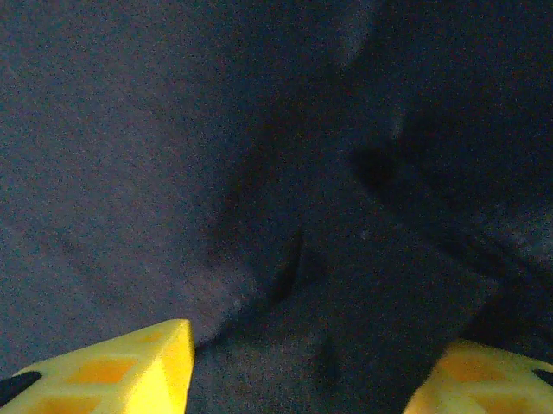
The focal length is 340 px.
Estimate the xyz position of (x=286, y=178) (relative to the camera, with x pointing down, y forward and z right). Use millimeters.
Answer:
(-9, 93, 2)

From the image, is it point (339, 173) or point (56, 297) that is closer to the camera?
point (339, 173)

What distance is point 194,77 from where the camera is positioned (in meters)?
0.098

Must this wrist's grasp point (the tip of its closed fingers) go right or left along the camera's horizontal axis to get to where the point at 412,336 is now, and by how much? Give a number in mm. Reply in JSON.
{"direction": "right", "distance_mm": 25}

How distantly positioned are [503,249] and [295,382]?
0.192ft

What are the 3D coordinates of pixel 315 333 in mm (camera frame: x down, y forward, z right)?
(30, 82, 9)

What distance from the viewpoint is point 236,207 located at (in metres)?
0.103

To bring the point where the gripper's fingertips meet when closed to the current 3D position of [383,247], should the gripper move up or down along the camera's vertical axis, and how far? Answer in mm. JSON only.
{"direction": "up", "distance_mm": 27}

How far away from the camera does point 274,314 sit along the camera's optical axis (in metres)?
0.098

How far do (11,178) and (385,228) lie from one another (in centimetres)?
17.3

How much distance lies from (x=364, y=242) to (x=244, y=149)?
43 mm

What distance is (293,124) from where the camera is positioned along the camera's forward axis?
0.088m

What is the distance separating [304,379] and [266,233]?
4.0 cm

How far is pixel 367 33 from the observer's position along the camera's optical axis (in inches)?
2.94

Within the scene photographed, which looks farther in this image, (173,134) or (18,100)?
(18,100)

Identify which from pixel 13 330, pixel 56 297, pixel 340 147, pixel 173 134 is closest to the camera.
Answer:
pixel 340 147

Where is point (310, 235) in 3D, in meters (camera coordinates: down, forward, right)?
(0.007, 0.091, 0.009)

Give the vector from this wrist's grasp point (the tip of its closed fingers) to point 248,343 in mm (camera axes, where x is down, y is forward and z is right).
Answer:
(6, 11, -10)

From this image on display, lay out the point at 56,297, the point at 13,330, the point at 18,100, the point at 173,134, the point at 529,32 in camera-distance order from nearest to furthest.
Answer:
1. the point at 529,32
2. the point at 173,134
3. the point at 18,100
4. the point at 56,297
5. the point at 13,330

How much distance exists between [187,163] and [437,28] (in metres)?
0.076

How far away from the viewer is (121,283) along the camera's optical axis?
5.51 inches

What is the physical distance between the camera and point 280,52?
0.084 m

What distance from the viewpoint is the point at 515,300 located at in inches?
2.91

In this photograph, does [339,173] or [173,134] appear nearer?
[339,173]

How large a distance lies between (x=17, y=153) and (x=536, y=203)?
0.623 feet

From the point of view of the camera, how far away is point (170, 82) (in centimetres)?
10.2

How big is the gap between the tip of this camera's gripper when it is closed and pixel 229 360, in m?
0.028
